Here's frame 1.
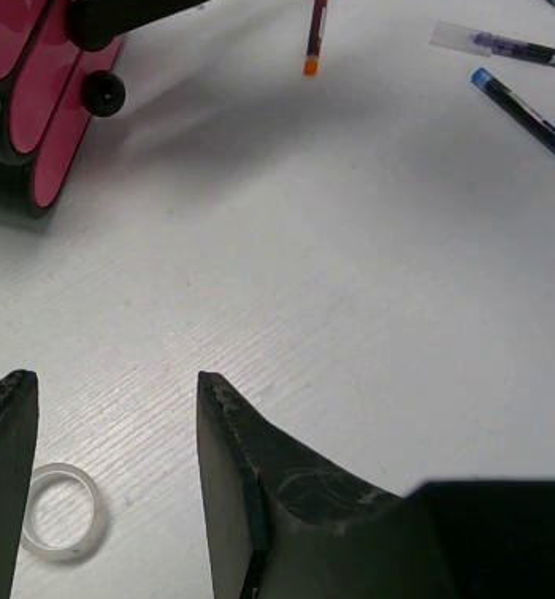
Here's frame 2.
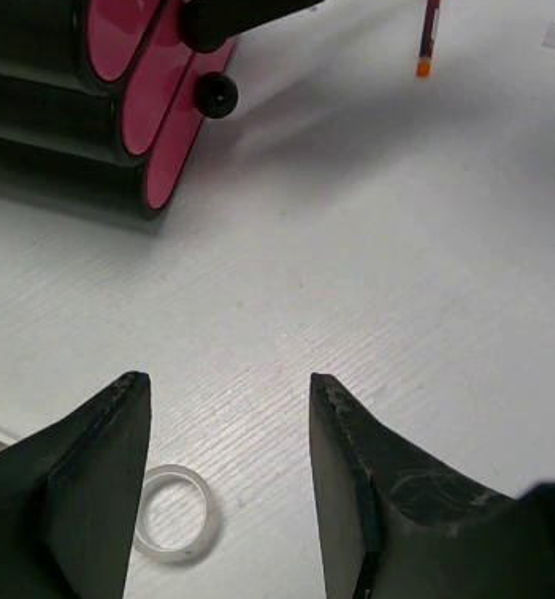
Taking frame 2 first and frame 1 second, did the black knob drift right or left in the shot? left
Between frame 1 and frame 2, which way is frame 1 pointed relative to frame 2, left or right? right
